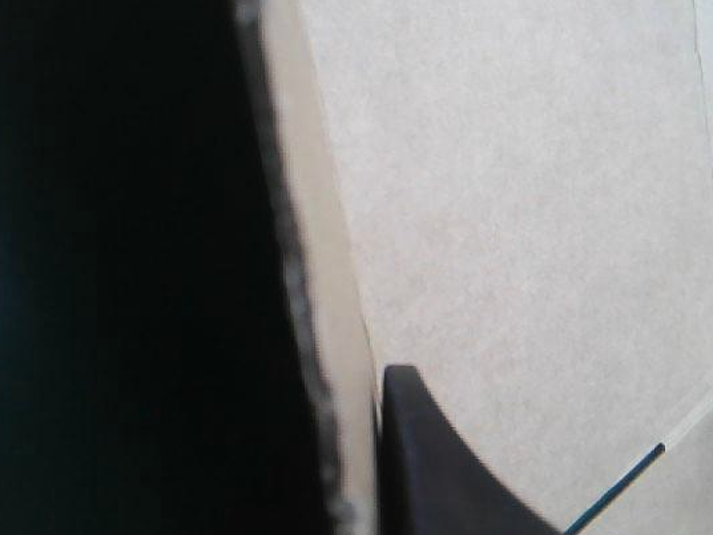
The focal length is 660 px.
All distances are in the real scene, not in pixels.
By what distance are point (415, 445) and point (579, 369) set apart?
148 millimetres

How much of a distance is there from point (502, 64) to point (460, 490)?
0.131 metres

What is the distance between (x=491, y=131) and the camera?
0.178 meters

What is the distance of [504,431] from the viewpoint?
0.199 meters

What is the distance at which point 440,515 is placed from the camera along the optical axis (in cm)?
7.3

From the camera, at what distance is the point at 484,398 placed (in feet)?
0.631

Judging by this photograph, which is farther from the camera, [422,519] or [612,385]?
[612,385]

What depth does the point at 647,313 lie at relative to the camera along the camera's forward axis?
24.1 cm

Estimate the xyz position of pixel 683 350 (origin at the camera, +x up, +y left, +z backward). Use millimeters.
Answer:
(-33, -131, -266)

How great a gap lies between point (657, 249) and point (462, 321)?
0.342 ft

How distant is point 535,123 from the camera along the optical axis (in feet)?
0.621

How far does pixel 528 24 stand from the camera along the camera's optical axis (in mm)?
182

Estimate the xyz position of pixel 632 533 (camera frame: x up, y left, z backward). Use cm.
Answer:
(-10.0, -10.4, -25.4)

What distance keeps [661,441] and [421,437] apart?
0.208 meters

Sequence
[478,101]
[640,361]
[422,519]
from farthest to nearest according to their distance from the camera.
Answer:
1. [640,361]
2. [478,101]
3. [422,519]

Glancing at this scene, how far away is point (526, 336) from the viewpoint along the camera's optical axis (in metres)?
0.199

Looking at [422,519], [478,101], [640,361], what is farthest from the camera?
[640,361]

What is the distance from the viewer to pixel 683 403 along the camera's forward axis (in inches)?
10.51

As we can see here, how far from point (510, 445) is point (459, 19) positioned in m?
0.124

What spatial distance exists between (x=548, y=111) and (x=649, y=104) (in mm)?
57

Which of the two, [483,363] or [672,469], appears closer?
[483,363]

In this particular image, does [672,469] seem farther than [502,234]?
Yes

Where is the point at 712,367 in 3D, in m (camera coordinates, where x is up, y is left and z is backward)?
(-0.042, -0.149, -0.278)
